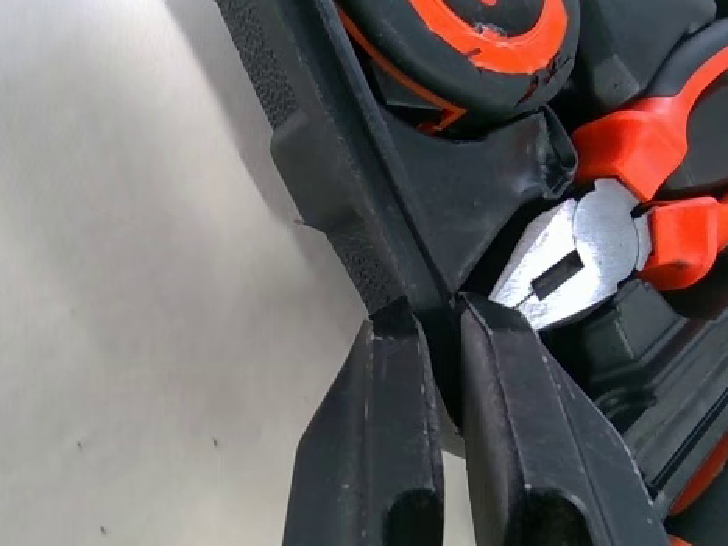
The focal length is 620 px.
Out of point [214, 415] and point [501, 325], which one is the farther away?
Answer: Between point [501, 325] and point [214, 415], the one that lies farther from the camera is point [214, 415].
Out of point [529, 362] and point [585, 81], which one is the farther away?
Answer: Between point [585, 81] and point [529, 362], the one that lies farther from the camera is point [585, 81].
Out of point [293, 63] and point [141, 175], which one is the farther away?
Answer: Between point [141, 175] and point [293, 63], the one that lies farther from the camera is point [141, 175].
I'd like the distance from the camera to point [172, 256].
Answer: The camera depth at point [172, 256] is 110 mm.
